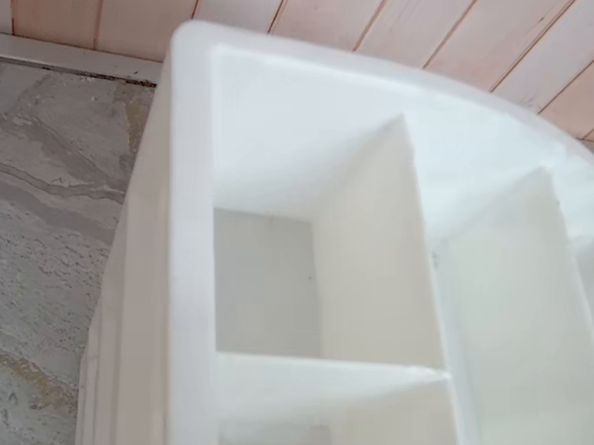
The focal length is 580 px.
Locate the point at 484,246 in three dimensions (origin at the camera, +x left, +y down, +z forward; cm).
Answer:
(-6.2, 0.8, 21.3)

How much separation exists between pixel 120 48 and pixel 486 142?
34.9 cm

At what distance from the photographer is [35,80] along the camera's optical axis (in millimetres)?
404

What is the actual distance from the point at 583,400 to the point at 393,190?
78mm

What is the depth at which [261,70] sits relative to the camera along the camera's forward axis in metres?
0.156

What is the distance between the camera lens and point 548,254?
0.194 meters

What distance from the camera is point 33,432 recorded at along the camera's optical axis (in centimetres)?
30.5

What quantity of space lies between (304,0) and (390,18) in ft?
0.237

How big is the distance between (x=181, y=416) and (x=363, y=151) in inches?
4.54

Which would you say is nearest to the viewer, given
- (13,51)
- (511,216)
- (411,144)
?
(411,144)

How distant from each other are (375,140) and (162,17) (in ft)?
1.025

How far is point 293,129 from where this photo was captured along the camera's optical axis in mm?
175

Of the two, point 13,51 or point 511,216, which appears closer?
point 511,216

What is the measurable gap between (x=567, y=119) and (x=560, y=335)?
477 mm

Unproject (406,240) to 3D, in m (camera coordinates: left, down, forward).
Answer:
(-0.029, 0.005, 0.172)

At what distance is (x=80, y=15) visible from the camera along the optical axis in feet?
1.402

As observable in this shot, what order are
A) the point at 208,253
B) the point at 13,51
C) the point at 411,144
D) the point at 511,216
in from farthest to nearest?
the point at 13,51, the point at 511,216, the point at 411,144, the point at 208,253

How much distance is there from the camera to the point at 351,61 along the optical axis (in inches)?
6.57

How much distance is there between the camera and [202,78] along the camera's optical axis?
5.39 inches

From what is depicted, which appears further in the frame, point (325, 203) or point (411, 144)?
point (325, 203)

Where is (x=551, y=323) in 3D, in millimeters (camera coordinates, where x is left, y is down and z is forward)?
(-75, 29, 191)

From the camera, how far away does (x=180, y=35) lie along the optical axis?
14.3 centimetres
